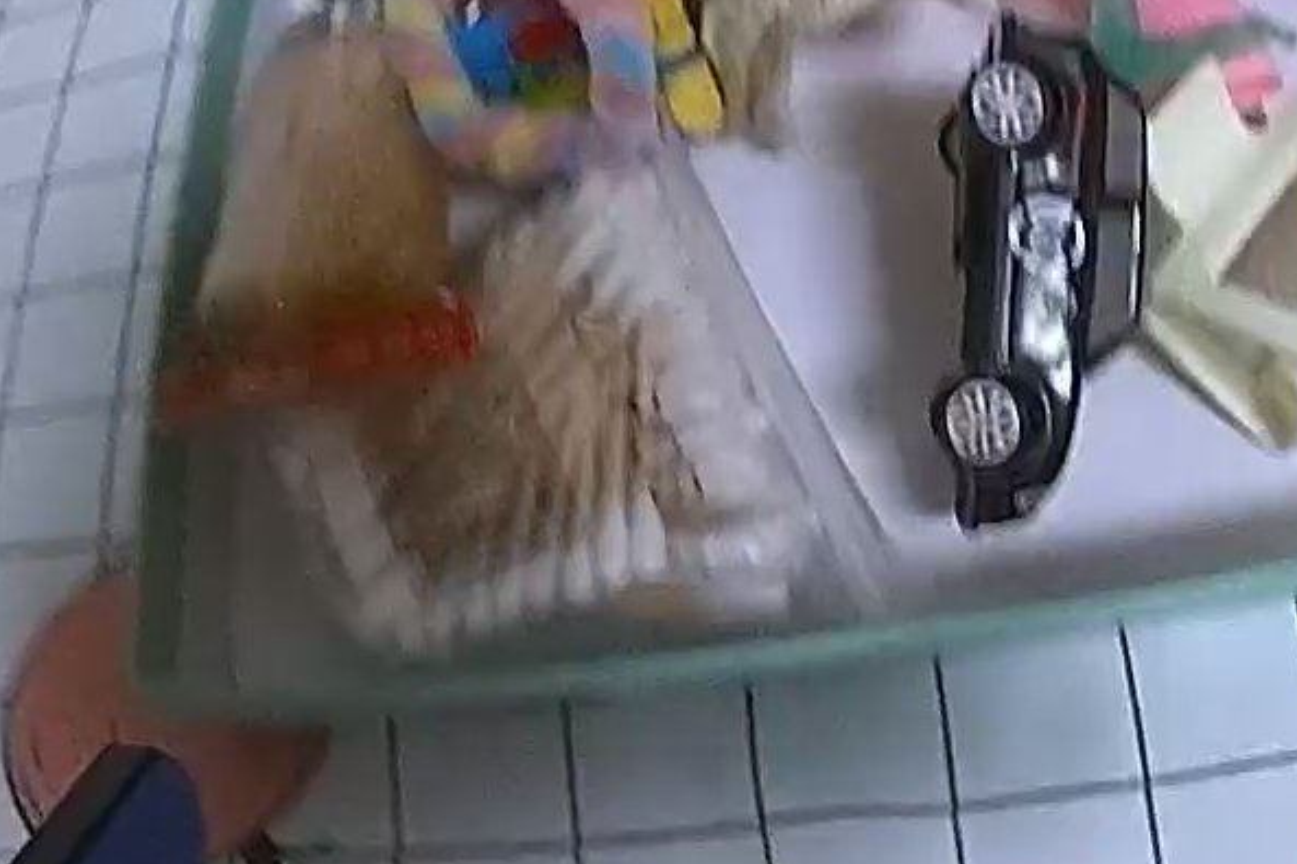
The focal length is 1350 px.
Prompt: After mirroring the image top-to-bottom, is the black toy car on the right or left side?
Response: Right.

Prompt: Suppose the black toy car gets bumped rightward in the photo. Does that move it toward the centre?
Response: No.

